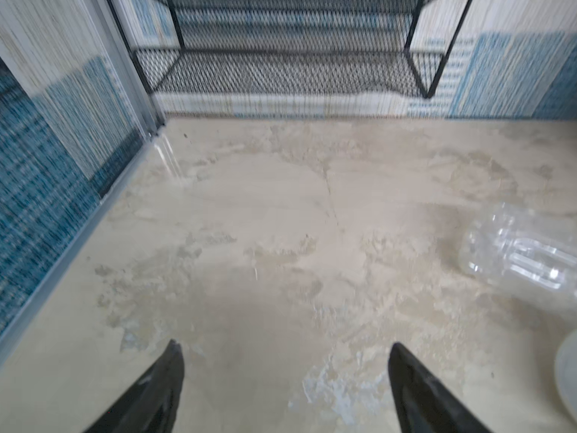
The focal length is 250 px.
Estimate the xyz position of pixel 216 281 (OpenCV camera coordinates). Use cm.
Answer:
(-6.4, 5.4, 22.6)

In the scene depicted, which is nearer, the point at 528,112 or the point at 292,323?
the point at 292,323

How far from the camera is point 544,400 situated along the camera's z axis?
0.166m

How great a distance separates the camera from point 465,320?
0.649 ft

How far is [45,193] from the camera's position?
11.13 inches

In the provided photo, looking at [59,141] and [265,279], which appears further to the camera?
[59,141]

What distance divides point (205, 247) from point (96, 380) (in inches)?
4.67

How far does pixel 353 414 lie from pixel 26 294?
1.023 feet

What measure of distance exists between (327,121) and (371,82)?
80 mm

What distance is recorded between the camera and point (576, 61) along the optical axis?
0.346 metres

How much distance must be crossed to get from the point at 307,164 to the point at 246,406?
9.49 inches

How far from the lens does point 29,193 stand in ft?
0.881

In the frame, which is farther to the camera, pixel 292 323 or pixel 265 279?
pixel 265 279

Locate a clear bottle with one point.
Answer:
(548, 261)

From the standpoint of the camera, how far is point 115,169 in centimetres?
36.9

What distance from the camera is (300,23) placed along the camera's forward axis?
34.5cm

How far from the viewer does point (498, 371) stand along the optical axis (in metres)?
0.176

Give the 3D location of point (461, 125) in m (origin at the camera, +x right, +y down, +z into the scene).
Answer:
(0.253, -0.125, 0.367)
